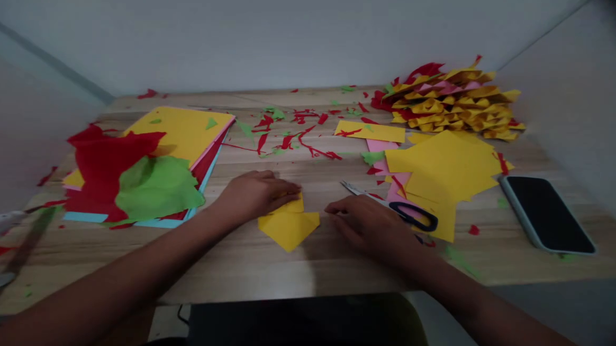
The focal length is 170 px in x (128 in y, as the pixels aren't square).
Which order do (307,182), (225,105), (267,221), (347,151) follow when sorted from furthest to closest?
(225,105), (347,151), (307,182), (267,221)

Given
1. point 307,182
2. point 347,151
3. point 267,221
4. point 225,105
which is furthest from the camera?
point 225,105

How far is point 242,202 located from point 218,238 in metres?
0.073

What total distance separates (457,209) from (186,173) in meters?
0.489

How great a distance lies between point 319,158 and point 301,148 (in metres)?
0.051

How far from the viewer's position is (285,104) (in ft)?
1.415

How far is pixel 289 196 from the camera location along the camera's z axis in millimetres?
278

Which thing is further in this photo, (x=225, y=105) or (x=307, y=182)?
(x=225, y=105)

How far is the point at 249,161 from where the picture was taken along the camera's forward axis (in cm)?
33.8

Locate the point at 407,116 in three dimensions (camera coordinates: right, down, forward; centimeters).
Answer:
(23.3, -17.7, 39.8)

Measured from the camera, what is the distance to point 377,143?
35.7 cm

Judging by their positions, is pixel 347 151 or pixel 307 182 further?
pixel 347 151

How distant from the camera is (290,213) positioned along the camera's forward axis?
27.6 centimetres

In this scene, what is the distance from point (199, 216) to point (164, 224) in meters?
0.121

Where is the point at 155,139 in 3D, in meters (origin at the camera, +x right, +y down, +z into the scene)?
(-0.313, -0.092, 0.334)

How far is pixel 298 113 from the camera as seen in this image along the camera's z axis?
0.413 meters

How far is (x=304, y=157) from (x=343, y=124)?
152mm

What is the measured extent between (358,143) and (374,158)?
0.190ft

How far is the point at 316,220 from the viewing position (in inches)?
10.66

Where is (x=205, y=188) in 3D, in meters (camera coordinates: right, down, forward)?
(-0.192, 0.039, 0.306)

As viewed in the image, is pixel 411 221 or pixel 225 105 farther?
pixel 225 105

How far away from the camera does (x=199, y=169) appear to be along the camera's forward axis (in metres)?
0.319

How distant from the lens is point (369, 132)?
37.4 centimetres
